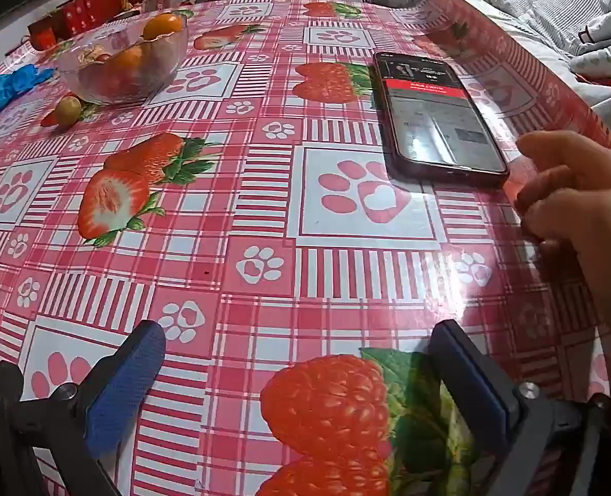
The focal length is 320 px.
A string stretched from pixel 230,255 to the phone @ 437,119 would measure 15.4 centimeters.
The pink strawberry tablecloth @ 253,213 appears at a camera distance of 14.6 centimeters.
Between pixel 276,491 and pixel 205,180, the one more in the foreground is pixel 276,491.
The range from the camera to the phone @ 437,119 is 18.0 centimeters.
